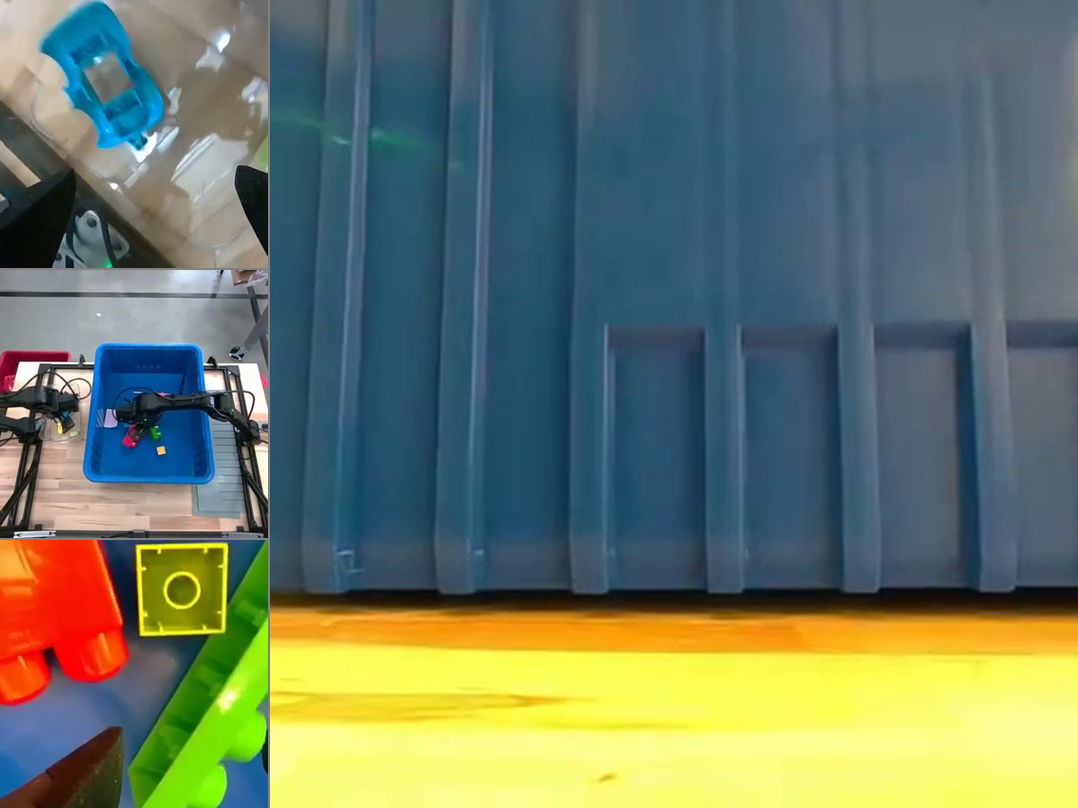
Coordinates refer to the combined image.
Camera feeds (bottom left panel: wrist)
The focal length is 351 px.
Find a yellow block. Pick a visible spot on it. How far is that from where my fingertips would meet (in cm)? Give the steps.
Where the fingertips would meet: at (197, 740), depth ≈ 10.9 cm
Yellow block: at (182, 589), depth ≈ 13.6 cm
Forward = object depth − fingertip depth = 13.6 − 10.9 = 2.7 cm
Right of the fingertips ≈ -0.3 cm
Down from the fingertips ≈ -5.4 cm
Total distance = √(forward² + right² + down²) = √(2.7² + (-0.3)² + (-5.4)²) = 6.0 cm
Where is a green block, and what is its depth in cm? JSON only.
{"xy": [244, 669], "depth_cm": 13.5}
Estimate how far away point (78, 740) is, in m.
0.171
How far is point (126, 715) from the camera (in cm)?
17.0
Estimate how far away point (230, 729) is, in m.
0.143
